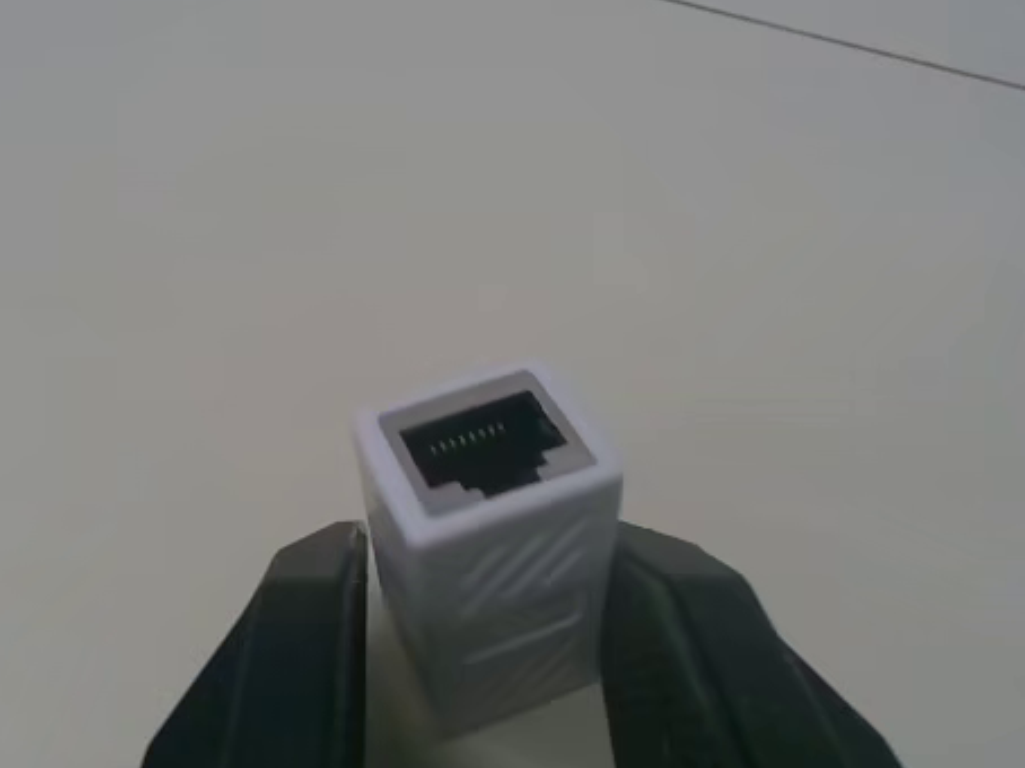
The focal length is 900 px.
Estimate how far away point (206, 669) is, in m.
0.072
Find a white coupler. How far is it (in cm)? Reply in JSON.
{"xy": [491, 536], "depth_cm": 7.9}
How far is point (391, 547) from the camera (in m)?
0.086
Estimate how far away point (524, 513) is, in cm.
7.9
